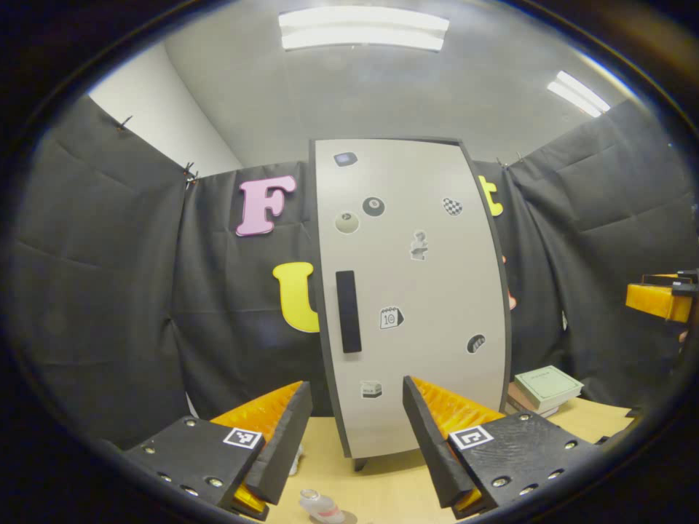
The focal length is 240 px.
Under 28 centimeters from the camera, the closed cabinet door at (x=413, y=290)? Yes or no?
No
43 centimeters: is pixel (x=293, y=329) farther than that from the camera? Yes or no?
Yes
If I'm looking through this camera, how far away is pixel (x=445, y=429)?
Estimated at 7.5 centimeters.
